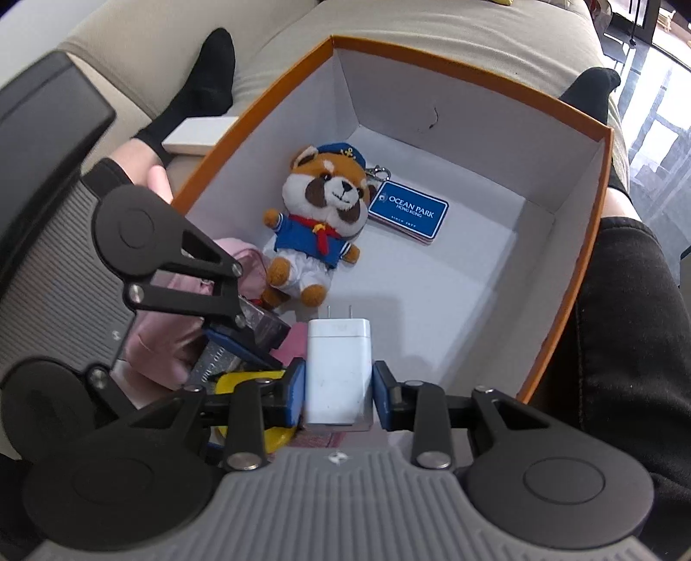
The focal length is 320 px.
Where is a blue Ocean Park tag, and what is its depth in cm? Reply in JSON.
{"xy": [408, 213], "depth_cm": 24.8}
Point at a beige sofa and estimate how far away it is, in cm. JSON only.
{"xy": [388, 21], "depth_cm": 38.5}
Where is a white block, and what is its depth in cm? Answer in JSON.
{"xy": [199, 136], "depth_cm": 30.7}
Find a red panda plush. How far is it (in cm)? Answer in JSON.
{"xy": [321, 216], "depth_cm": 22.5}
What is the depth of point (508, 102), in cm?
16.0
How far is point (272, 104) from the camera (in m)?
0.191
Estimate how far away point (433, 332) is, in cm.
22.4
